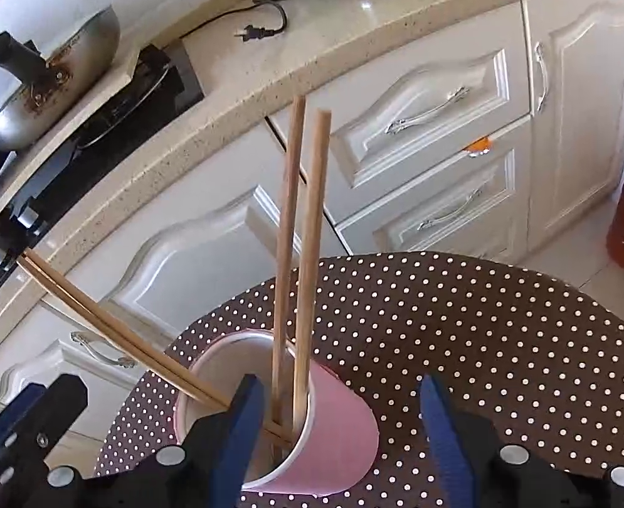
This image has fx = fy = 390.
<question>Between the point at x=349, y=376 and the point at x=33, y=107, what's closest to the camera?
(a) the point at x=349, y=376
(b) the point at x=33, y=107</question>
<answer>a</answer>
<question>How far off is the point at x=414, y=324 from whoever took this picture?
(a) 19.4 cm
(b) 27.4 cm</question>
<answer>b</answer>
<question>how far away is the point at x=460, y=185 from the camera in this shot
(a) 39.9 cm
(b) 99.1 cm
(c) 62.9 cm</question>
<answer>c</answer>
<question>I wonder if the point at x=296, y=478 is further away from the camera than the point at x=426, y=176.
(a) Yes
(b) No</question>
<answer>b</answer>
